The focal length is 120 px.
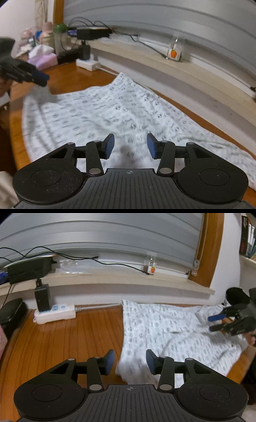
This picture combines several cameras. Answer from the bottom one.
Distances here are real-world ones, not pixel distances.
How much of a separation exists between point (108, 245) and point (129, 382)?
0.411 meters

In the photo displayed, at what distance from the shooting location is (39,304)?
245 millimetres

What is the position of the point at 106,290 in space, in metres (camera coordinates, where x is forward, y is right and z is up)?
(0.385, -0.080, 0.108)

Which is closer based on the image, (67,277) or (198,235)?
(67,277)

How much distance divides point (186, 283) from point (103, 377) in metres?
0.472

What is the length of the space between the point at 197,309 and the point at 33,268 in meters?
0.642

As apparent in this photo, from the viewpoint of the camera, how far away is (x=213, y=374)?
6.0cm

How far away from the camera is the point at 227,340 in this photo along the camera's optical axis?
324mm

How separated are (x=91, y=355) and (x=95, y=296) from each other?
225 millimetres

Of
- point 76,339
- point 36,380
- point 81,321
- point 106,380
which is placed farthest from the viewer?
point 81,321

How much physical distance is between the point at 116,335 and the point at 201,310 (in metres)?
0.444

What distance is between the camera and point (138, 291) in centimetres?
43.1

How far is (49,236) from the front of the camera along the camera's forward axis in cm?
25.2

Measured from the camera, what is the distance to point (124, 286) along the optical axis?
0.400m

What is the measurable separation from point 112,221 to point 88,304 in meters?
0.307

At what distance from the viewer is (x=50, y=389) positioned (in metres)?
0.048

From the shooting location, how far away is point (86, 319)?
315mm

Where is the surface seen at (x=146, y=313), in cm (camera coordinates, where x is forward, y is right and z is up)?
(37.6, 5.1, 2.8)

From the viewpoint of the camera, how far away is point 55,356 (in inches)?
7.81

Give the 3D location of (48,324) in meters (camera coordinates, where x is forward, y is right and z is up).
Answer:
(0.267, -0.217, -0.006)

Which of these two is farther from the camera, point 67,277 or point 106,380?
point 67,277

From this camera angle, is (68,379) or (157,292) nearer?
(68,379)

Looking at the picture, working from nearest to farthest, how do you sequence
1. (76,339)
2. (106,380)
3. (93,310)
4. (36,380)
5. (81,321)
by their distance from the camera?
(36,380) < (106,380) < (76,339) < (81,321) < (93,310)
